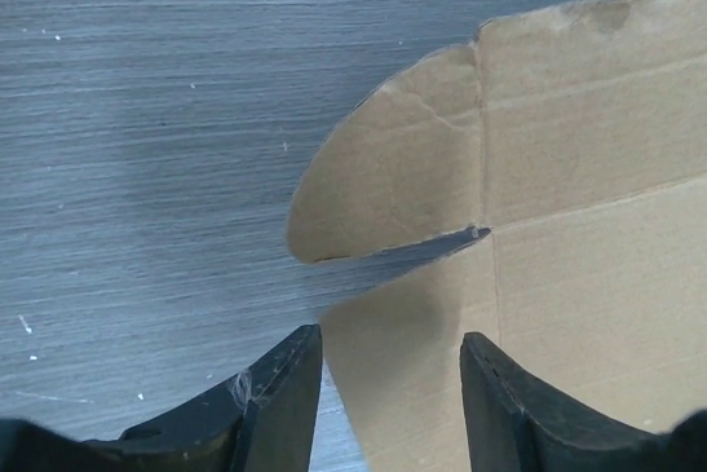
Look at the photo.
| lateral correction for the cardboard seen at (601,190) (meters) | right: 0.061 |
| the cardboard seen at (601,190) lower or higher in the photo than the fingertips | higher |
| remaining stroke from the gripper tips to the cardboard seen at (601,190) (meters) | 0.028 |
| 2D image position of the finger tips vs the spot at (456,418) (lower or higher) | higher |
